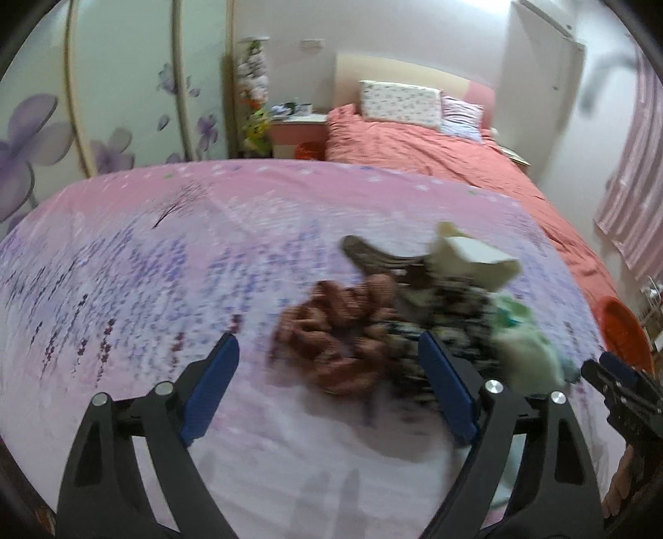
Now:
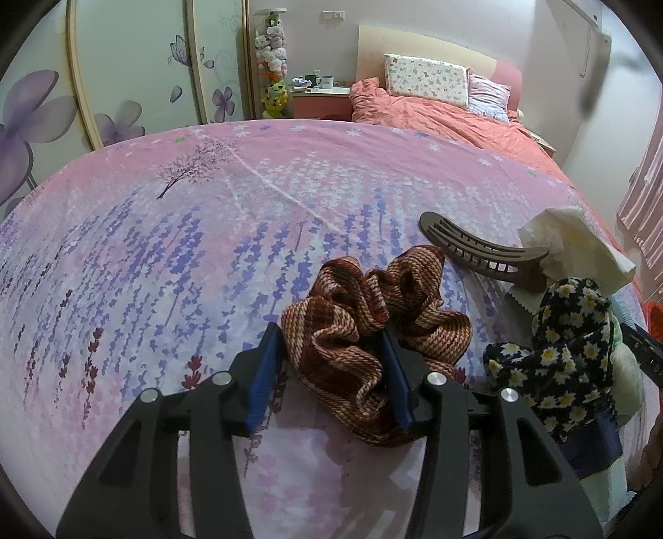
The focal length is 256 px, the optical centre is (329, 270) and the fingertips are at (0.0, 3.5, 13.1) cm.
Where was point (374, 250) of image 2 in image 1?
[303, 264]
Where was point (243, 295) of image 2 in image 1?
[213, 295]
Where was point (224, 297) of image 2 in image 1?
[200, 296]
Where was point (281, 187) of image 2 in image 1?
[244, 220]
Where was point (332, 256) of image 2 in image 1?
[272, 270]
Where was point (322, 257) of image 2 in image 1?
[265, 270]
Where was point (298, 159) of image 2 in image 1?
[258, 197]
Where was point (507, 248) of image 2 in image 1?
[401, 259]
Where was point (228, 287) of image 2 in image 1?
[203, 290]
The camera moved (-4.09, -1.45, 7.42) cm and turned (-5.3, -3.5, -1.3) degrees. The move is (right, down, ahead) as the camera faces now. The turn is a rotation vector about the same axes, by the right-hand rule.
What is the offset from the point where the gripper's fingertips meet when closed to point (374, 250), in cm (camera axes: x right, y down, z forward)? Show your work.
In image 1: (303, 264)
Lens distortion: small
Corrected for the turn = (303, 264) rotated by (5.3, 3.5, 1.3) degrees = (319, 240)
Parallax in x = 319 - 374 = -55 px
Pixels from centre = 319 - 329 = -10 px
Depth = (focal length * move right - pixels from centre * move ahead) / parallax = (256 * (-4.09) - (-10) * 7.42) / (-55) = (-1047.04 - (-74.2)) / (-55) = -972.84 / (-55) = 17.7 cm
Right of the camera = (x - centre x) * depth / focal length = (374 - 329) * 17.7 / 256 = 3.1 cm
Down from the camera = (y - centre y) * depth / focal length = (250 - 270) * 17.7 / 256 = -1.4 cm
Offset = (right, down, depth) - fingertips = (3.1, -1.4, 17.7) - (0.0, 3.5, 13.1) = (3.1, -4.9, 4.6) cm
Between the fingers? no
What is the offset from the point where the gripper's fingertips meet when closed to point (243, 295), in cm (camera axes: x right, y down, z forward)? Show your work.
In image 1: (213, 295)
Lens distortion: small
Corrected for the turn = (213, 295) rotated by (5.3, 3.5, 1.3) degrees = (232, 269)
Parallax in y = 269 - 295 = -26 px
Pixels from centre = 269 - 270 = -1 px
Depth = (focal length * move down - pixels from centre * move ahead) / parallax = (256 * (-1.45) - (-1) * 7.42) / (-26) = (-371.2 - (-7.42)) / (-26) = -363.78 / (-26) = 14.0 cm
Right of the camera: about -4.9 cm
Down from the camera: about 1.4 cm
Offset = (right, down, depth) - fingertips = (-4.9, 1.4, 14.0) - (0.0, 3.5, 13.1) = (-4.9, -2.1, 0.9) cm
Between the fingers? no
